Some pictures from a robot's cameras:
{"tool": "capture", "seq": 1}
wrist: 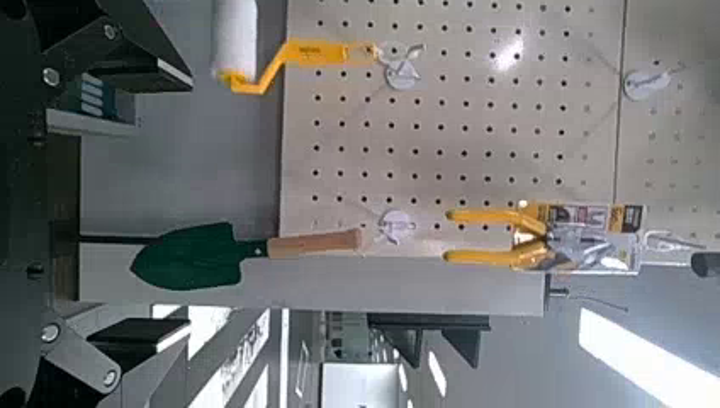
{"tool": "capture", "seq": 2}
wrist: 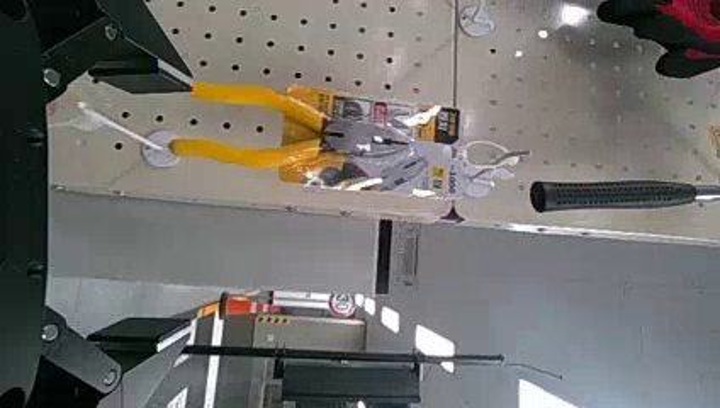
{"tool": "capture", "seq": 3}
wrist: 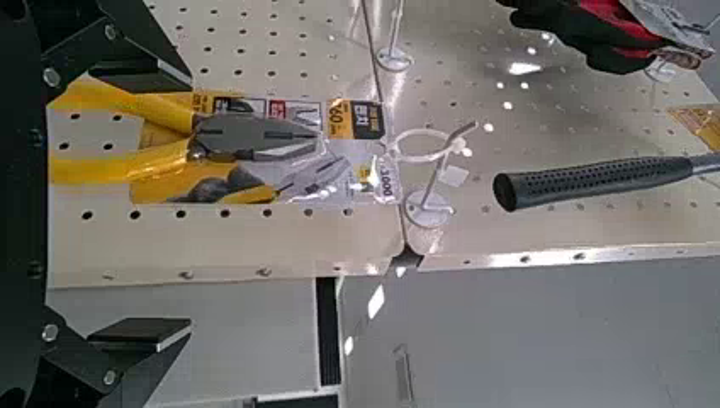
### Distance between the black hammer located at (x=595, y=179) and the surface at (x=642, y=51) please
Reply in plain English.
About 224 mm.

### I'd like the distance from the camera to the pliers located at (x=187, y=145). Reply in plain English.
It's roughly 177 mm from the lens.

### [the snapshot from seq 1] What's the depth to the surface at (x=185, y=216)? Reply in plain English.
The depth is 454 mm.

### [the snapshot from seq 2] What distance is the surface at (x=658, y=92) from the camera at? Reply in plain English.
It's 404 mm away.

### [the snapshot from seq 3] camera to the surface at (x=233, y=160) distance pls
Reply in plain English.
The surface at (x=233, y=160) sits about 184 mm away.

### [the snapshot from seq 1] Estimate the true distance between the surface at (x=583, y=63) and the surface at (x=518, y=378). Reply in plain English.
2786 mm or so.

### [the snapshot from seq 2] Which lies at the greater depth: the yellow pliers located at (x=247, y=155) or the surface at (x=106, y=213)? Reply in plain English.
My answer is the surface at (x=106, y=213).

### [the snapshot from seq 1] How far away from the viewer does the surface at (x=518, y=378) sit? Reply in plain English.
About 2658 mm.

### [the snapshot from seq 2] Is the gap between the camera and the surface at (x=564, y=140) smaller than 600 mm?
Yes

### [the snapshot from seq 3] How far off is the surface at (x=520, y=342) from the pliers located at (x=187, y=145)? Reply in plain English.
Roughly 800 mm in a straight line.

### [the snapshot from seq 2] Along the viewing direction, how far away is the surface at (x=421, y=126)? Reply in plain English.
Close to 273 mm.

